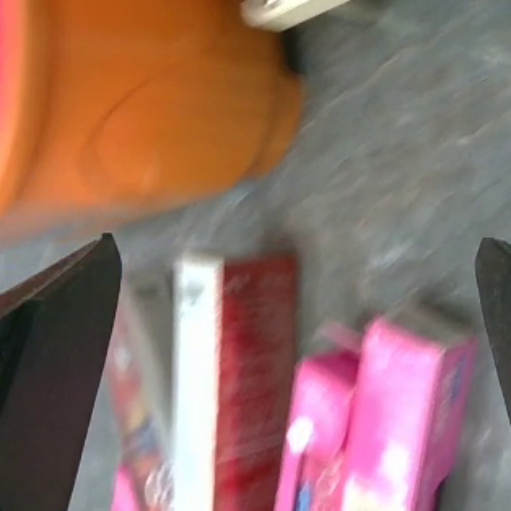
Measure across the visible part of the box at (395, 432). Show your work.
Actual span ~ 4.8 cm
Edges: (350, 426), (458, 442)
Apparent span = sqrt((458 - 350)**2 + (442 - 426)**2) = 109 px
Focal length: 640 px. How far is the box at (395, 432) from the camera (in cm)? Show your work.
Depth = focal length * actual span / apparent span = 640 * 4.8 / 109 = 28.2 cm
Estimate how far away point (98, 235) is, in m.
0.57
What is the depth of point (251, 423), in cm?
34.1
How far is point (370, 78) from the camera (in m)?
0.33
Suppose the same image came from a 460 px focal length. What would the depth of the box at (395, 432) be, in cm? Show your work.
Depth = focal length * actual span / apparent span = 460 * 4.8 / 109 = 20.3 cm
